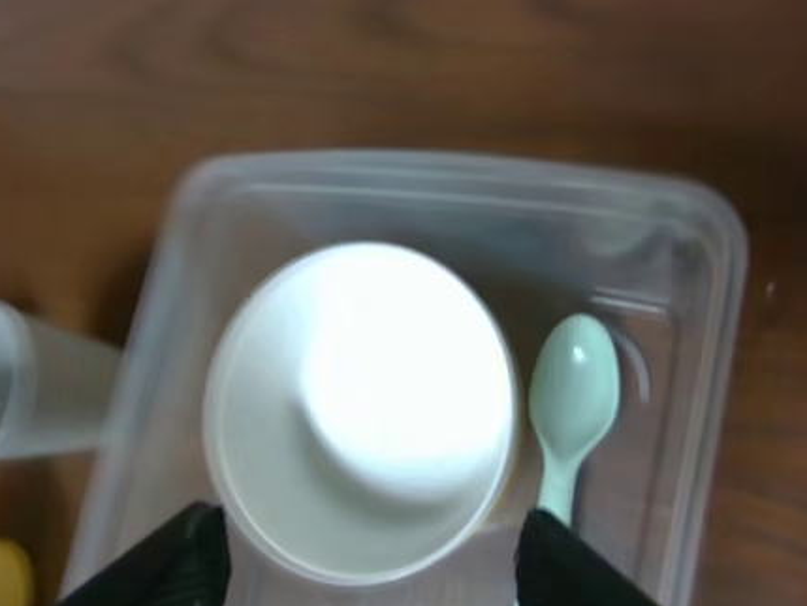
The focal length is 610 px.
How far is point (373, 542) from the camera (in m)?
0.22
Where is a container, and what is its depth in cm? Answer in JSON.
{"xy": [569, 239], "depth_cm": 16.4}
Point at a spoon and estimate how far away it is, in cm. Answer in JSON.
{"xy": [578, 371], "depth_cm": 23.1}
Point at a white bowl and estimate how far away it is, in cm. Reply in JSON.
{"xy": [360, 403], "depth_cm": 25.8}
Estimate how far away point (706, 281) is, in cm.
14.2
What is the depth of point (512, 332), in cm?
26.1
